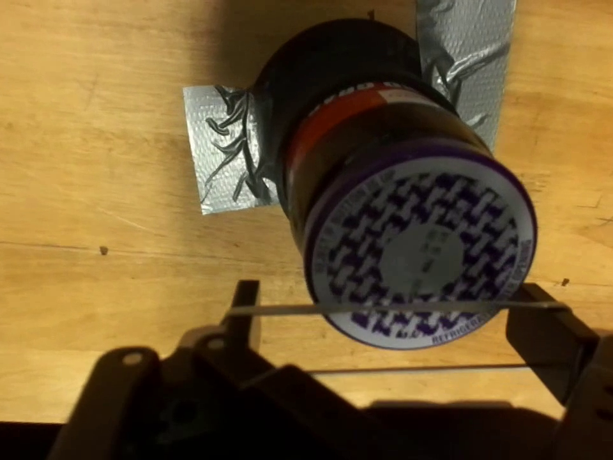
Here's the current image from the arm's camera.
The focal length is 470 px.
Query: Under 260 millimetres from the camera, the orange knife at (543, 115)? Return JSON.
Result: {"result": null}
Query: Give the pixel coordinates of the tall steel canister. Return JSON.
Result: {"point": null}
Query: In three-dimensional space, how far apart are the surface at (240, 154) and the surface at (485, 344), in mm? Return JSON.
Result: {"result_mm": 217}
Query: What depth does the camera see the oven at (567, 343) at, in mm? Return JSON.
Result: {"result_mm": null}
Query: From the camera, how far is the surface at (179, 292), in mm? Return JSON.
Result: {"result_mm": 288}
